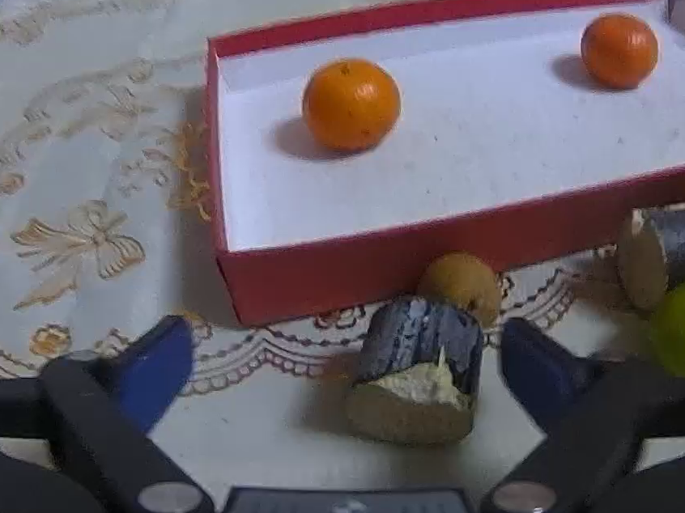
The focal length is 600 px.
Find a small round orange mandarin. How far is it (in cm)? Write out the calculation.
Location: (350, 96)
Opposite edges: (302, 104), (400, 104)
Apparent size = 400 − 302 = 98 px
True size ≈ 4.4 cm
Depth = focal length × true size ÷ apparent size = 600 × 4.4 ÷ 98 = 26.9 cm
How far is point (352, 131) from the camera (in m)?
0.263
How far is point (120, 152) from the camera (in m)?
0.299
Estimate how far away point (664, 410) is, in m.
0.081
